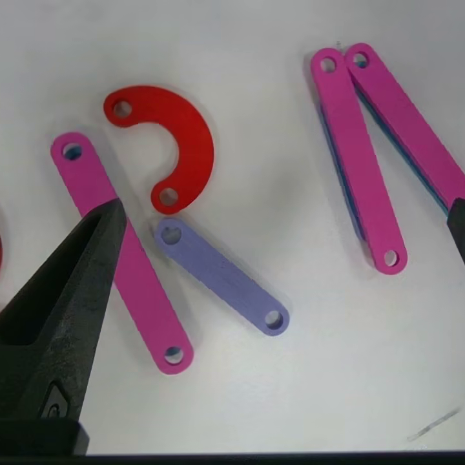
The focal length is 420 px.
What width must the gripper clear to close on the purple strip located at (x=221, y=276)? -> That'd be about 1.8 centimetres.
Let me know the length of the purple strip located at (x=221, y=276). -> Approximately 8.7 centimetres.
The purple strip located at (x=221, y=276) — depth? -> Maybe 22.0 centimetres.
